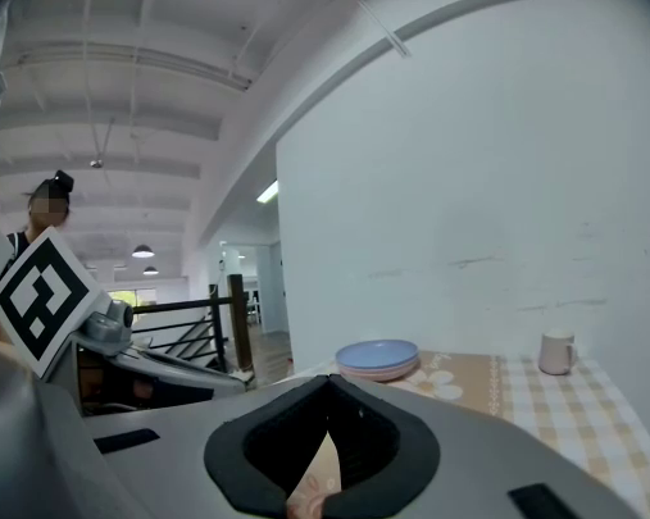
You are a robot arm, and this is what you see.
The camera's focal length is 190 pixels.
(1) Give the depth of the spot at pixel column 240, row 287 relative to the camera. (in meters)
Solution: The range from the camera to the spot at pixel column 240, row 287 is 2.09 meters.
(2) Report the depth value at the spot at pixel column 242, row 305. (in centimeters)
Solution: Measured from the camera, the spot at pixel column 242, row 305 is 207 centimeters away.
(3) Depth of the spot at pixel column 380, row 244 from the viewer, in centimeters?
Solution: In camera coordinates, the spot at pixel column 380, row 244 has a depth of 72 centimeters.
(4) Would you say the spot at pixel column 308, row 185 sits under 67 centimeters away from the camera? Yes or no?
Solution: no
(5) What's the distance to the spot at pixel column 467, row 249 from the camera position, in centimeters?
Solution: The spot at pixel column 467, row 249 has a depth from the camera of 50 centimeters.
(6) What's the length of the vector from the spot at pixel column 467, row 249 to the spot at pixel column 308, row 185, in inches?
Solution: Between the spot at pixel column 467, row 249 and the spot at pixel column 308, row 185, the distance is 33 inches.
